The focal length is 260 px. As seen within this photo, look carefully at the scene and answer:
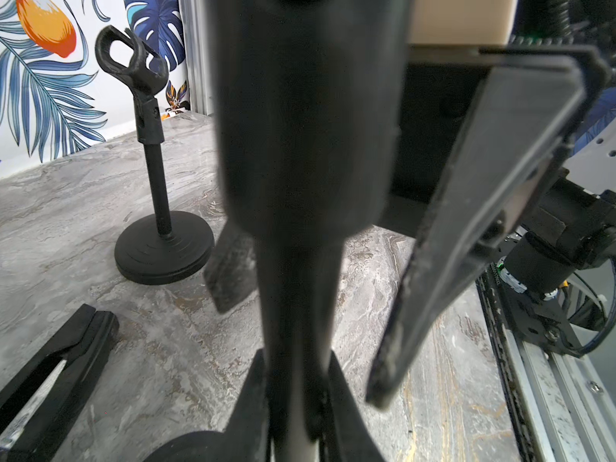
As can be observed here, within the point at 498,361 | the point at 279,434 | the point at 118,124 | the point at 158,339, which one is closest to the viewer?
the point at 279,434

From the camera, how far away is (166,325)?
26.4cm

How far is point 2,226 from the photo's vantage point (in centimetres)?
31.6

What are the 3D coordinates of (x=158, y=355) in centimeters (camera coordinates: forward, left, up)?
(24.3, 14.1, -10.9)

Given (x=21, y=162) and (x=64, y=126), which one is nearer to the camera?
(x=21, y=162)

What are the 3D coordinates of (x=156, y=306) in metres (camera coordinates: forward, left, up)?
(0.277, 0.165, -0.076)

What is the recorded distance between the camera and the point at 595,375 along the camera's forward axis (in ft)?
1.029

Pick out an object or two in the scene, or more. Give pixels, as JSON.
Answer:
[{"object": "thicker sleeve", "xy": [305, 140]}]

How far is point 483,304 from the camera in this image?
363 millimetres

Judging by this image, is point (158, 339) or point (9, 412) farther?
point (158, 339)

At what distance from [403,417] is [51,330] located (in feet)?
1.105

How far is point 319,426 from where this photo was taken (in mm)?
65

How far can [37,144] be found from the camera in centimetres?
43.2

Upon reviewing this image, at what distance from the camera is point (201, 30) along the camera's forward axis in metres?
0.627

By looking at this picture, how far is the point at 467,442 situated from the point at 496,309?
0.180m

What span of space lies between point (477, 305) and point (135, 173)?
1.887 feet

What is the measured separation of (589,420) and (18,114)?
0.833 metres

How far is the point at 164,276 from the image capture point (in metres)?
0.294
